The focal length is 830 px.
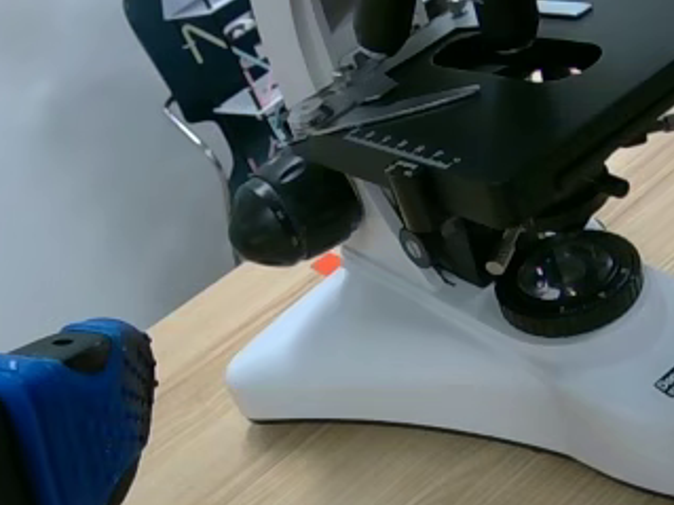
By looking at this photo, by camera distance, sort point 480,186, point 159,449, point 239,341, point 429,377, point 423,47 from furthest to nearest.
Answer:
point 239,341
point 159,449
point 429,377
point 423,47
point 480,186

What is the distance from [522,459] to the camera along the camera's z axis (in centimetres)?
39.6

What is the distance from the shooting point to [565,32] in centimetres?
32.1

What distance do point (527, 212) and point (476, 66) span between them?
0.334 ft

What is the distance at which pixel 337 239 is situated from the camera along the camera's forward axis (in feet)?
1.395

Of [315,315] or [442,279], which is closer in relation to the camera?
[442,279]

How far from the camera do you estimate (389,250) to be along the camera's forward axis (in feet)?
1.407

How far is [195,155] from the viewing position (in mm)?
1614

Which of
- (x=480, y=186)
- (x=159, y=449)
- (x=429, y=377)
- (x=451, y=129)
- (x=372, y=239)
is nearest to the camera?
(x=480, y=186)

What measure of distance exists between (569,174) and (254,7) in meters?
0.172

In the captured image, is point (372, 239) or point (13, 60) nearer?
point (372, 239)

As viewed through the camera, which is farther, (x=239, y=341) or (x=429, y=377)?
(x=239, y=341)

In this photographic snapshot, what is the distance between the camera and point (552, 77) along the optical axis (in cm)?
32.8

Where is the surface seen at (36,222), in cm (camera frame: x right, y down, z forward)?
(-49.8, -4.6, 142.7)

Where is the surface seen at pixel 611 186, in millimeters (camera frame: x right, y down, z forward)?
(100, -24, 305)

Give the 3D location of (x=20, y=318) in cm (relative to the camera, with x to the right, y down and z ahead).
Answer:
(-53.5, 11.3, 142.9)

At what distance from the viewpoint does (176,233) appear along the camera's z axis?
1610 mm

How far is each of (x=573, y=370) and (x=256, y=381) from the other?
187 mm

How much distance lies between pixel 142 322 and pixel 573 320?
52.15 inches

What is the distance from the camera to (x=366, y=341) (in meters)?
0.425

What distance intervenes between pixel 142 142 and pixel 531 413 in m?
1.275

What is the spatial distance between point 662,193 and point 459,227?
22.4 cm

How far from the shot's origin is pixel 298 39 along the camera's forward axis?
0.365 m
